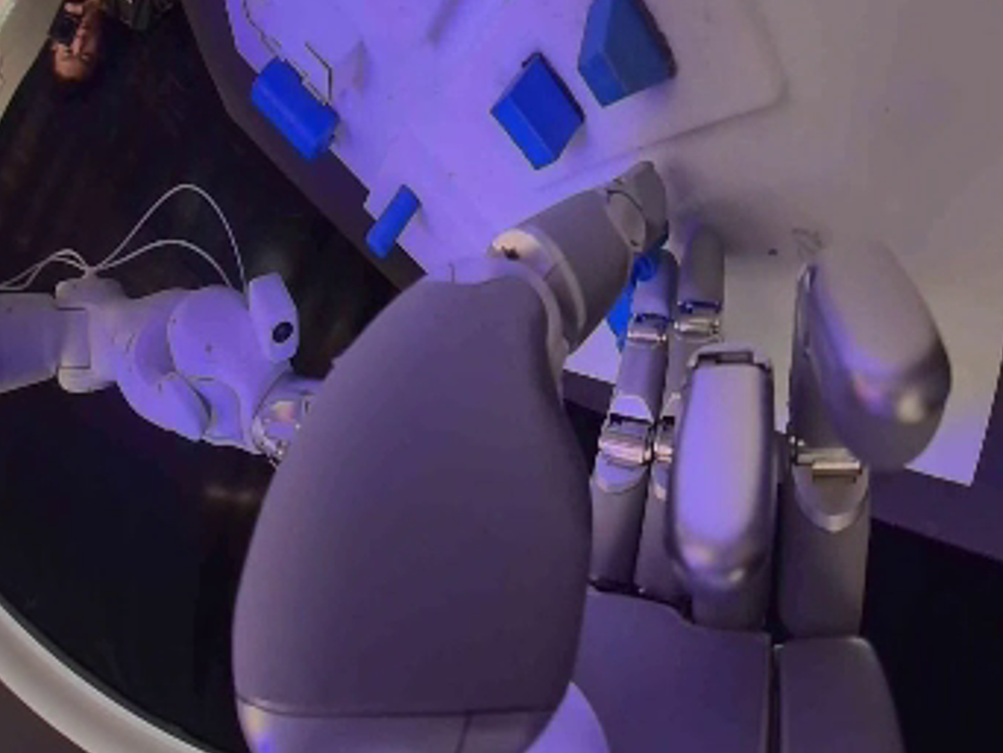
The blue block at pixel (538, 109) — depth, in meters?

Around 0.108 m

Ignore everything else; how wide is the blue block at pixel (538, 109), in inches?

Around 0.8 in

